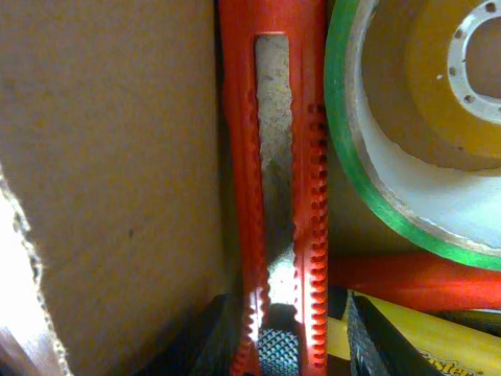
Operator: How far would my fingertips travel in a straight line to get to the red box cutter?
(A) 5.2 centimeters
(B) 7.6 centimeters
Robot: B
